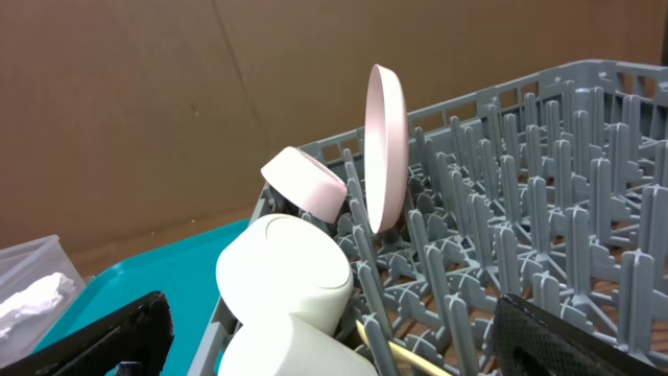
1. Which of the spot at pixel (97, 307) and the spot at pixel (220, 287) is the camera farther from?
The spot at pixel (97, 307)
2. Which of the spot at pixel (102, 231) and the spot at pixel (189, 275) is the camera farther from?
The spot at pixel (102, 231)
3. Which of the spot at pixel (256, 127) and the spot at pixel (275, 251) is the camera farther from?
The spot at pixel (256, 127)
